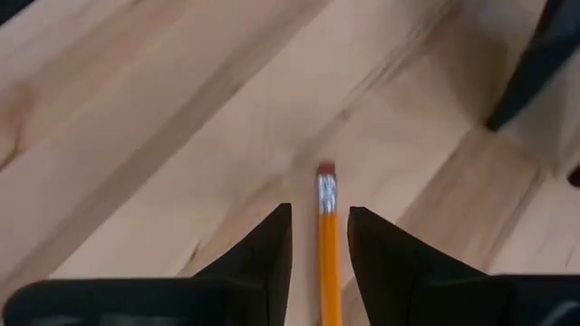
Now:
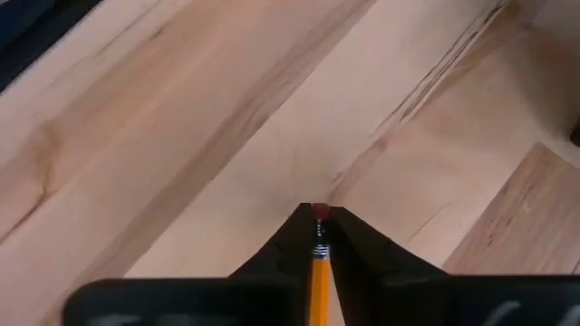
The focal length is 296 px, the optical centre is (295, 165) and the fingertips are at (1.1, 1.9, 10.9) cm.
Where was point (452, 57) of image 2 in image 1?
[409, 43]
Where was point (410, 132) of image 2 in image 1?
[371, 104]
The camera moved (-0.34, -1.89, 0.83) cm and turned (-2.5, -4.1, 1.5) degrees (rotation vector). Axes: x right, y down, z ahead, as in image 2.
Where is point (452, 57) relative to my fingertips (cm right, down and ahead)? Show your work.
In image 1: (409, 43)
Lens distortion: small
Corrected for the turn = (409, 43) rotated by (2.5, 4.1, -1.5) degrees = (433, 20)
Parallax in y = 20 - 57 = -37 px
Pixels from centre = 20 - 165 = -145 px
Depth = (focal length * move down - pixels from centre * move ahead) / parallax = (296 * (-1.89) - (-145) * 0.83) / (-37) = (-559.44 - (-120.35)) / (-37) = -439.09 / (-37) = 11.9 cm
Right of the camera = (x - centre x) * depth / focal length = (452 - 295) * 11.9 / 296 = 6.3 cm
Down from the camera = (y - centre y) * depth / focal length = (57 - 165) * 11.9 / 296 = -4.3 cm
Offset = (right, down, depth) - fingertips = (6.3, -4.3, 11.9) - (1.1, 1.9, 10.9) = (5.2, -6.2, 1.0) cm
Between the fingers? no
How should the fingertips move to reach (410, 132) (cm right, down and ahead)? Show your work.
In image 1: (371, 104)
Lens distortion: small
Corrected for the turn = (371, 104) rotated by (2.5, 4.1, -1.5) degrees = (393, 87)
Parallax in y = 87 - 132 = -45 px
Pixels from centre = 87 - 165 = -78 px
Depth = (focal length * move down - pixels from centre * move ahead) / parallax = (296 * (-1.89) - (-78) * 0.83) / (-45) = (-559.44 - (-64.74)) / (-45) = -494.7 / (-45) = 11.0 cm
Right of the camera = (x - centre x) * depth / focal length = (410 - 295) * 11.0 / 296 = 4.3 cm
Down from the camera = (y - centre y) * depth / focal length = (132 - 165) * 11.0 / 296 = -1.2 cm
Offset = (right, down, depth) - fingertips = (4.3, -1.2, 11.0) - (1.1, 1.9, 10.9) = (3.2, -3.1, 0.1) cm
Between the fingers? no
